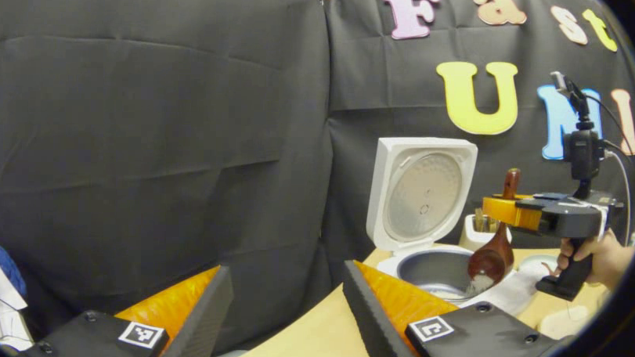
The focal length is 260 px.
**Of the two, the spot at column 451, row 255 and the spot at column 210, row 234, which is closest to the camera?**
spot at column 451, row 255

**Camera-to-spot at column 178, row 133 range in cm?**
62.4

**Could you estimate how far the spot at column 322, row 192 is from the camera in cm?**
125.3

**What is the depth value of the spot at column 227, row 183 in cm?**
81.0

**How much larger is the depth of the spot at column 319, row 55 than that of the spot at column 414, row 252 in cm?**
62.4

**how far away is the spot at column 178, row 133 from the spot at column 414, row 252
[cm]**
71.8

